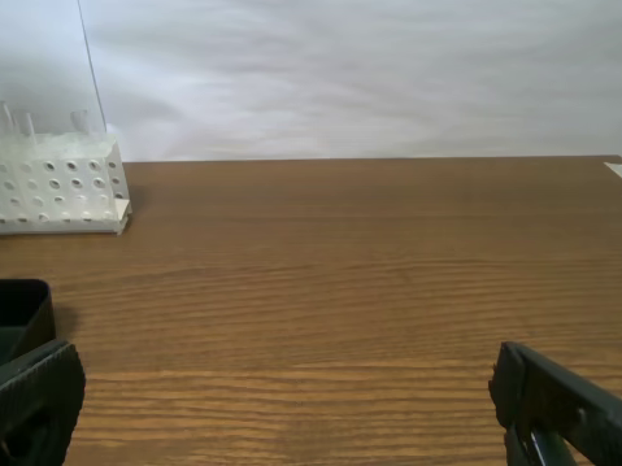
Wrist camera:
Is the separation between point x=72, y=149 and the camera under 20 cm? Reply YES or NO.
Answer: NO.
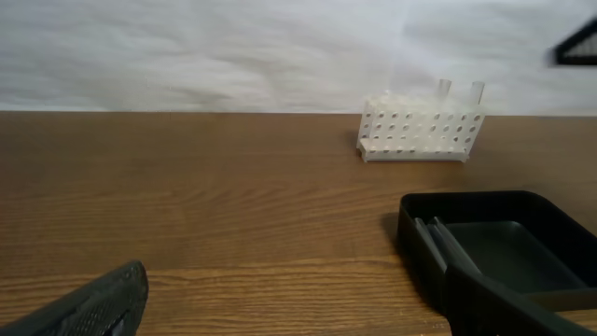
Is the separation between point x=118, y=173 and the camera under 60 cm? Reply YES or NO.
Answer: YES.
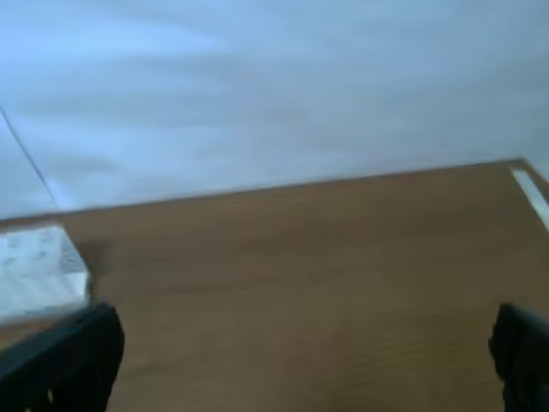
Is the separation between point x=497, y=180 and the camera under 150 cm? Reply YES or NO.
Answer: YES.
